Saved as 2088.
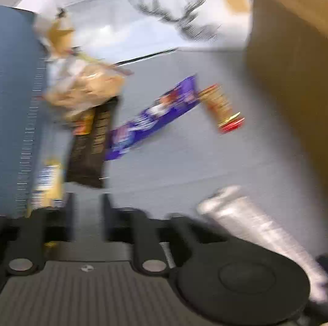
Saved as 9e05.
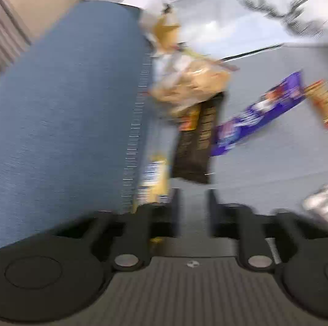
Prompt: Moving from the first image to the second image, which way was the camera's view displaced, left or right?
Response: left

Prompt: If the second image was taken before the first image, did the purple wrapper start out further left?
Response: no

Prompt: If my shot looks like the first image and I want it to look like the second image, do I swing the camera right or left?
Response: left

